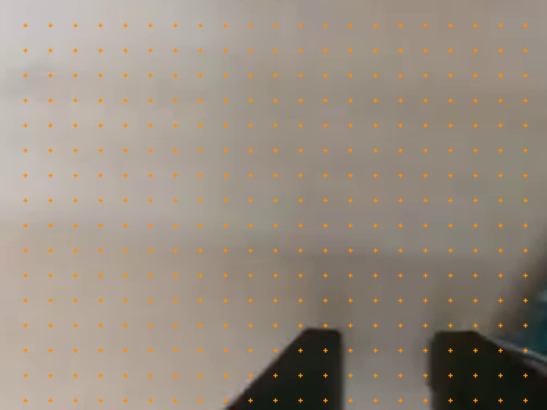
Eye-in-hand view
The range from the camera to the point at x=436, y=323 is 101 millimeters.
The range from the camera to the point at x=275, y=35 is 88 millimeters.
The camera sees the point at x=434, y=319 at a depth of 101 millimeters.
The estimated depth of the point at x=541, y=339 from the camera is 99 millimeters.
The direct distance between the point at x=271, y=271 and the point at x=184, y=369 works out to 22 millimeters.
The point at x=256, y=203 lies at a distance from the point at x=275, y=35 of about 23 millimeters.
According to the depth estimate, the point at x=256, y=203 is 97 millimeters from the camera.
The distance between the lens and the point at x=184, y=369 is 109 millimeters.
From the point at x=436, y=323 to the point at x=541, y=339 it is 15 millimeters.
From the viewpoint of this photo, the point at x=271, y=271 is 101 millimeters away.
